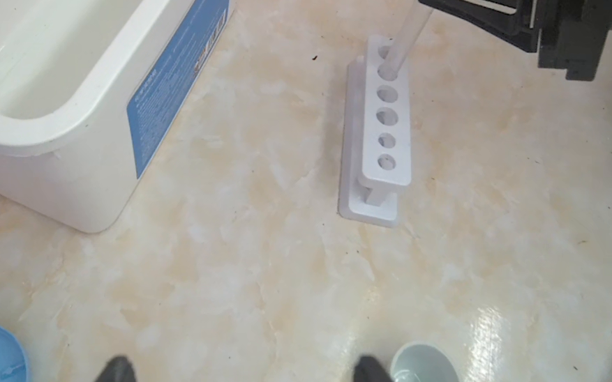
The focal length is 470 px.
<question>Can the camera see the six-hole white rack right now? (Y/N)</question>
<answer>Y</answer>
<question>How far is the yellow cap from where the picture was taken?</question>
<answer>not in this picture</answer>
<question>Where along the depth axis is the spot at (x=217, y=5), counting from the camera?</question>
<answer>about 381 mm</answer>
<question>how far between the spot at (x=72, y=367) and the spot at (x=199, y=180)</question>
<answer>about 153 mm</answer>
